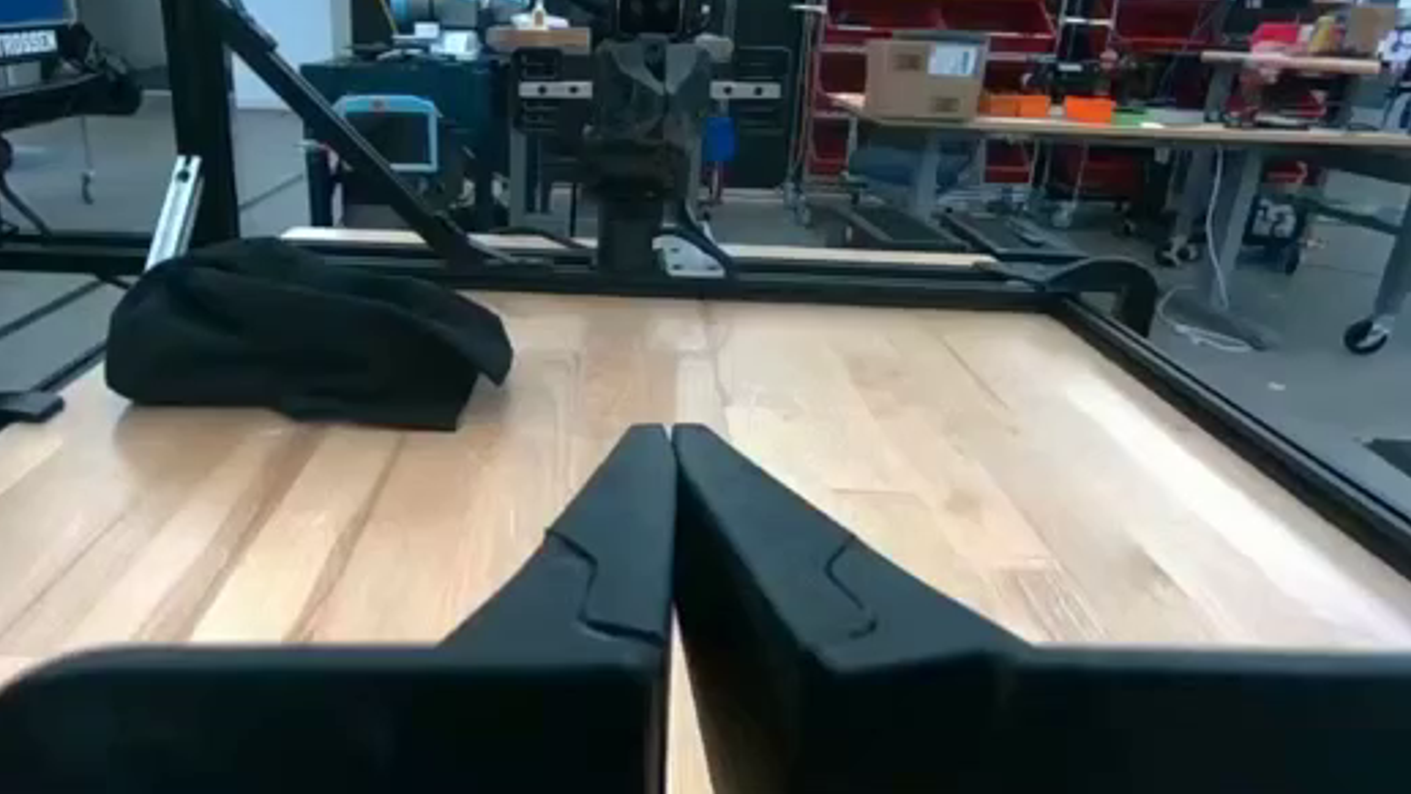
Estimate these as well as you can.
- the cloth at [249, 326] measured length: 0.237 m
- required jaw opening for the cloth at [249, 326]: 0.101 m
